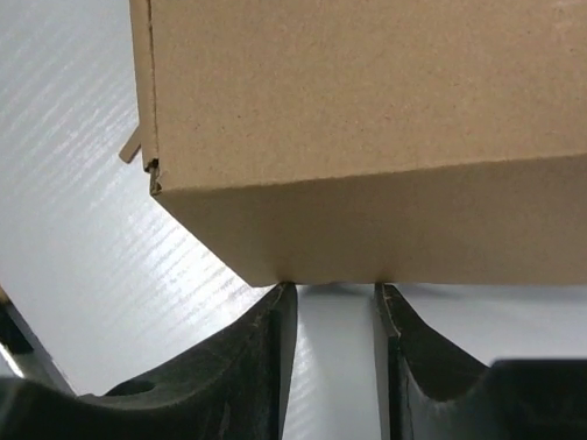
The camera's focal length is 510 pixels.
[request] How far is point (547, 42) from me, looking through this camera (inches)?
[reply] 3.2
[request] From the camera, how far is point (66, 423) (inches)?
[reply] 1.6
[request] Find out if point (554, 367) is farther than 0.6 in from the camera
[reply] yes
